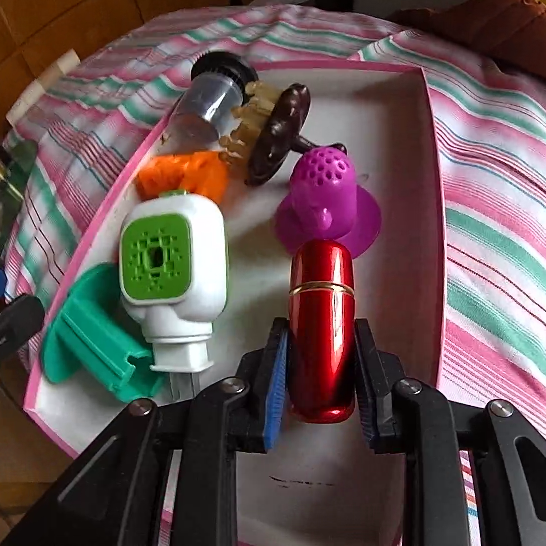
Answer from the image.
The shiny red tube near (x=321, y=326), compared to the pink-rimmed white tray near (x=436, y=197), appears on the left side in the image.
Vertical direction in the photo, the pink-rimmed white tray near (x=436, y=197) to the shiny red tube near (x=321, y=326): down.
